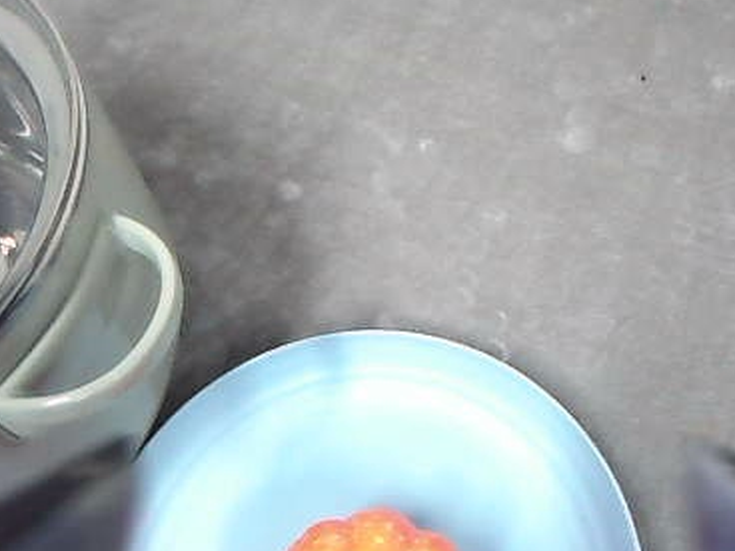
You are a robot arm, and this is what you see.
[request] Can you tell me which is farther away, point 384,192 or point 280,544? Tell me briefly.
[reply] The farther one is point 384,192.
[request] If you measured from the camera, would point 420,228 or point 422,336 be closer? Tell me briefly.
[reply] Point 422,336 is nearer.
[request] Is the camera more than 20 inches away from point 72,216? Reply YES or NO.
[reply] NO
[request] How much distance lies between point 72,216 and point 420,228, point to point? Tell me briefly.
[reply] It's about 7.4 inches.
